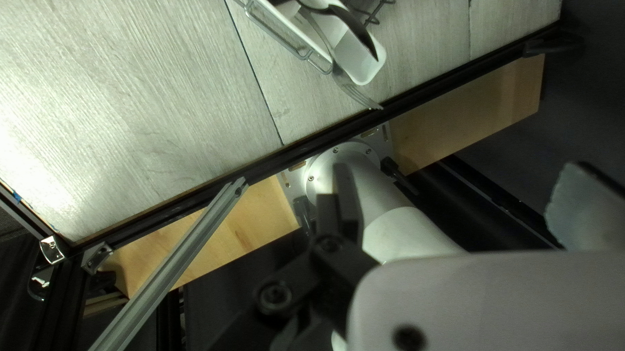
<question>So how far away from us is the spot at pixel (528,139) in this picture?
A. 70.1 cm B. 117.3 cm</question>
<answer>A</answer>
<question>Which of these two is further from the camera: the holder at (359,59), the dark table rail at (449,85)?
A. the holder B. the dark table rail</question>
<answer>B</answer>
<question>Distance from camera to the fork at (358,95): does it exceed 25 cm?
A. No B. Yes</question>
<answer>B</answer>
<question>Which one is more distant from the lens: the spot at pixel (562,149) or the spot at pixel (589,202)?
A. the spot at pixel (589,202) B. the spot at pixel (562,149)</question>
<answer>B</answer>
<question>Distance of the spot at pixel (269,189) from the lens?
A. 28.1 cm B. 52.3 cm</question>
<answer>B</answer>
